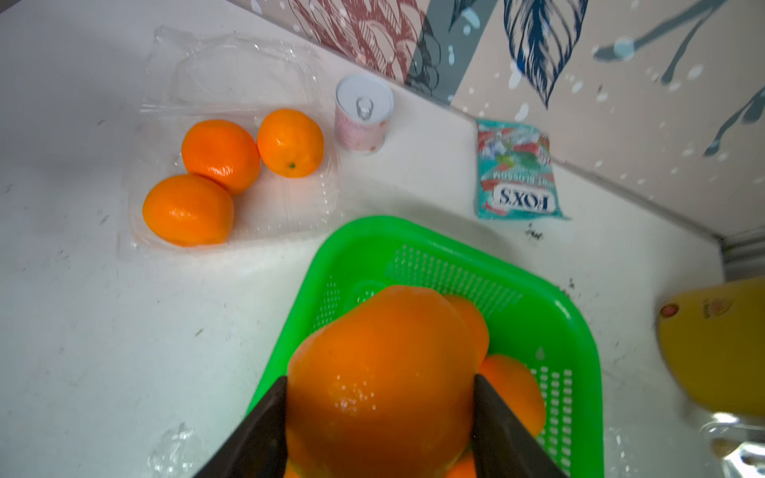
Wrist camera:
Can you tell how far the can is from the camera? Roughly is fine.
34 cm, roughly.
Can you tell how far the orange at (219, 150) is from the camera? Roughly is fine.
27 cm, roughly.
Can you tell how far the container at (381, 251) is from the camera? Roughly is fine.
26 cm, roughly.
How wide is the can, so I know how far to open the claw? Roughly is fine.
About 7 cm.
